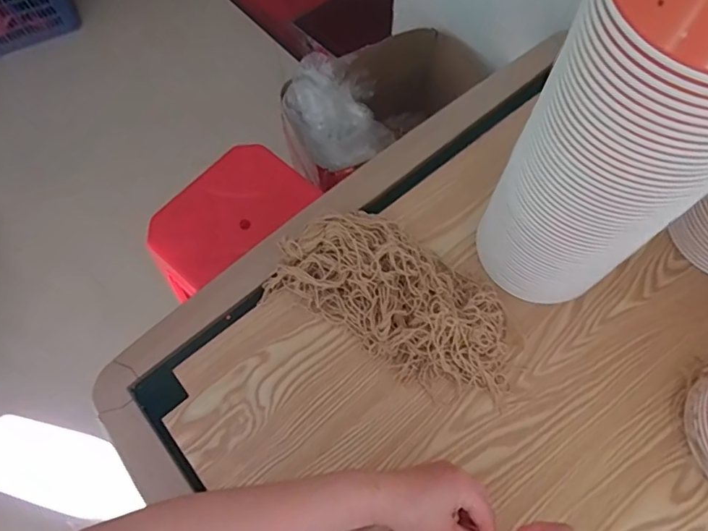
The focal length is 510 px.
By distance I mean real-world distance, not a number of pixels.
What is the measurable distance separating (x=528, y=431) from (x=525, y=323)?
5.11 inches

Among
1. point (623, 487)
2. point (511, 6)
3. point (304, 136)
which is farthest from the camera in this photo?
point (511, 6)

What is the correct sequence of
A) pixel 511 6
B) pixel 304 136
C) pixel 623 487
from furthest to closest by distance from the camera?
pixel 511 6, pixel 304 136, pixel 623 487

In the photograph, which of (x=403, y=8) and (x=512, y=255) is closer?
(x=512, y=255)

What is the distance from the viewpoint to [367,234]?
0.64 m

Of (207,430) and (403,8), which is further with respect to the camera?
(403,8)

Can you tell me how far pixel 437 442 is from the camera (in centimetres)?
59.8

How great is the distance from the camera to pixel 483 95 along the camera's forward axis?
801 mm

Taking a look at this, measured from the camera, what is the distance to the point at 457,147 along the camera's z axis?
751 millimetres

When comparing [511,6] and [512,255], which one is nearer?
[512,255]

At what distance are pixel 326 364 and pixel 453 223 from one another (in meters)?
0.26

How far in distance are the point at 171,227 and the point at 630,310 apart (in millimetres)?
729

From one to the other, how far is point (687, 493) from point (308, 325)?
0.47 meters

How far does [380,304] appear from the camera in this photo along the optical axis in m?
0.62

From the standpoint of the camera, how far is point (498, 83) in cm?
80.7

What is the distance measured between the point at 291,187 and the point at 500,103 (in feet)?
1.38

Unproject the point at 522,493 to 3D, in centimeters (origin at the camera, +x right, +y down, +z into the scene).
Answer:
(18.8, 25.5, 57.3)

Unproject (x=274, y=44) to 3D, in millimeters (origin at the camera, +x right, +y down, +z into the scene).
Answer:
(-367, -1018, 2336)

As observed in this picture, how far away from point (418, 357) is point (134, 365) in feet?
1.18

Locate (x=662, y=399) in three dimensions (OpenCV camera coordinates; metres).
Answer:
(0.365, 0.159, 0.608)

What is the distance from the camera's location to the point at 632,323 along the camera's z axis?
25.27 inches

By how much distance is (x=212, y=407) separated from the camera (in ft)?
2.02

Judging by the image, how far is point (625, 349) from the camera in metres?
0.63
